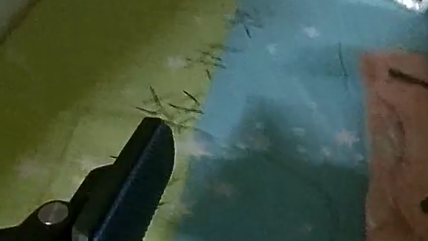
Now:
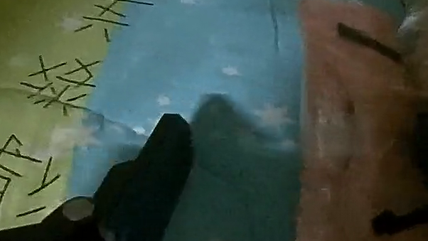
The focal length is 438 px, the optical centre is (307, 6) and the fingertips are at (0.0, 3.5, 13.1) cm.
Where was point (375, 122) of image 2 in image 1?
[420, 135]
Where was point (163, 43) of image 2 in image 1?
[256, 81]
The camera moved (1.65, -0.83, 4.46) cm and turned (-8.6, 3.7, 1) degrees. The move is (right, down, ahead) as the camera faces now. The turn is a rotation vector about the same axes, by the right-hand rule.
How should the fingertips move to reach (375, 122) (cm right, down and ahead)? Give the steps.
Same point in image 1: (420, 135)
Lens distortion: too large to triangulate
Depth ≈ 11.6 cm
Right of the camera ≈ 1.9 cm
Down from the camera ≈ 3.2 cm
From the fingertips = (right, down, depth) - fingertips = (1.9, 3.2, 11.6) - (0.0, 3.5, 13.1) = (1.9, -0.3, -1.5) cm
Between the fingers? yes
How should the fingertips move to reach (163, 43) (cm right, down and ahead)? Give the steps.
Same point in image 1: (256, 81)
Lens distortion: small
Corrected for the turn = (256, 81) rotated by (8.6, -3.7, -1) degrees = (229, 16)
Shift in x = 229 - 163 = 66 px
Pixels from centre = 229 - 307 = -78 px
Depth = (focal length * move right - pixels from centre * move ahead) / shift = (438 * 1.65 - (-78) * 4.46) / 66 = (722.7 - (-347.88)) / 66 = 1070.58 / 66 = 16.2 cm
Right of the camera ≈ -5.5 cm
Down from the camera ≈ 1.4 cm
From the fingertips = (right, down, depth) - fingertips = (-5.5, 1.4, 16.2) - (0.0, 3.5, 13.1) = (-5.5, -2.1, 3.1) cm
Between the fingers? no
